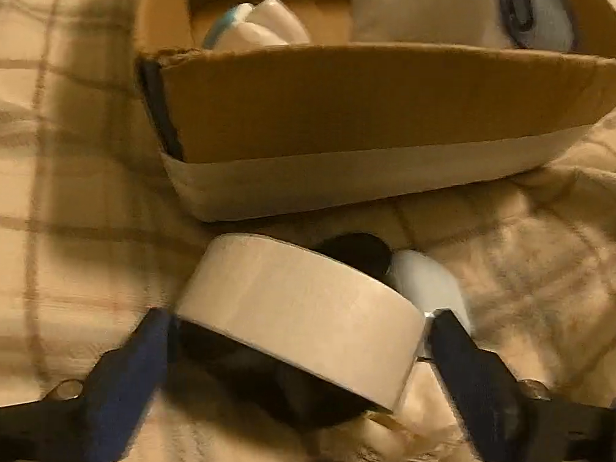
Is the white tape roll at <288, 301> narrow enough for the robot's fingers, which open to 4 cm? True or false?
true
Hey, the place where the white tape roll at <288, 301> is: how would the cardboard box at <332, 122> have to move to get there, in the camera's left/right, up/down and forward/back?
left 1.2 cm, down 4.8 cm, back 0.9 cm
